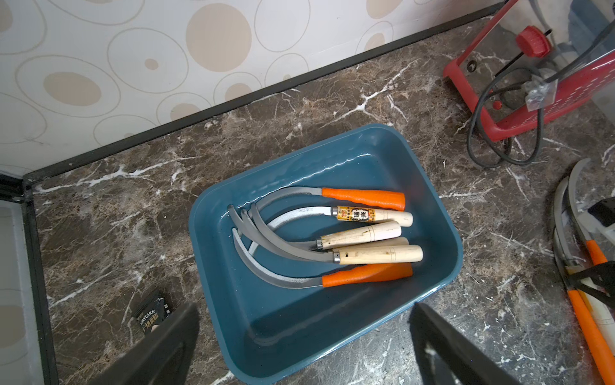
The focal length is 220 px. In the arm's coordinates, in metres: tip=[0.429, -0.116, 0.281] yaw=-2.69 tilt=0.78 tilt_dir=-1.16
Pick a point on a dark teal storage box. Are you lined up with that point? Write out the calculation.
Dark teal storage box: at (278, 328)
Where the gripper would land, going straight down: (297, 279)
Offset right in the image ≈ -0.029 m
Offset up in the image ≈ -0.064 m
Image right, in the arm's axes = (cos(yaw), sin(yaw)) = (cos(-2.69), sin(-2.69)) = (-0.900, -0.436)
Image up, in the arm's axes = (-sin(yaw), cos(yaw)) = (0.436, -0.900)
Move = offset right * image right + offset up * image up = -0.029 * (-0.900, -0.436) + (-0.064) * (0.436, -0.900) = (-0.002, 0.070) m
New position = tip + move = (0.429, -0.116) + (-0.002, 0.070) = (0.427, -0.046) m
Length of the move = sqrt((-0.002)^2 + 0.070^2) = 0.070 m
Lined up (within 0.02 m)? 0.070 >= 0.02, so no
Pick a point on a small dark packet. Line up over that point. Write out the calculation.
Small dark packet: at (152, 312)
Where the gripper would land, going straight down: (297, 279)
Offset right in the image ≈ -0.209 m
Offset up in the image ≈ -0.040 m
Image right, in the arm's axes = (cos(yaw), sin(yaw)) = (cos(-2.69), sin(-2.69)) = (-0.900, -0.436)
Image up, in the arm's axes = (-sin(yaw), cos(yaw)) = (0.436, -0.900)
Move = offset right * image right + offset up * image up = -0.209 * (-0.900, -0.436) + (-0.040) * (0.436, -0.900) = (0.171, 0.127) m
New position = tip + move = (0.429, -0.116) + (0.171, 0.127) = (0.600, 0.011) m
Length of the move = sqrt(0.171^2 + 0.127^2) = 0.213 m
Lined up before the move (within 0.02 m)? 0.213 >= 0.02, so no
